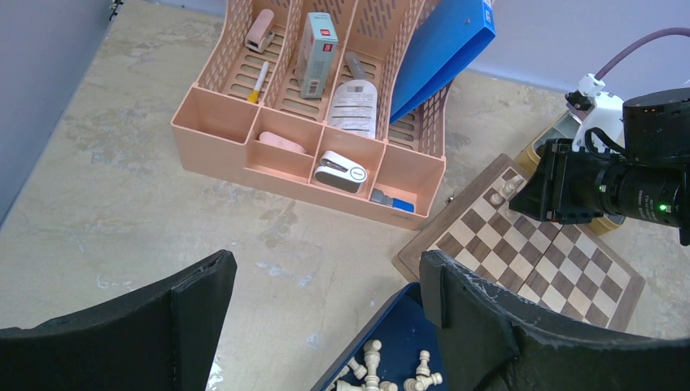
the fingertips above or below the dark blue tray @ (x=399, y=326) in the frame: above
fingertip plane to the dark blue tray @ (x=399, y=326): 8.9 centimetres
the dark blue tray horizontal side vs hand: right
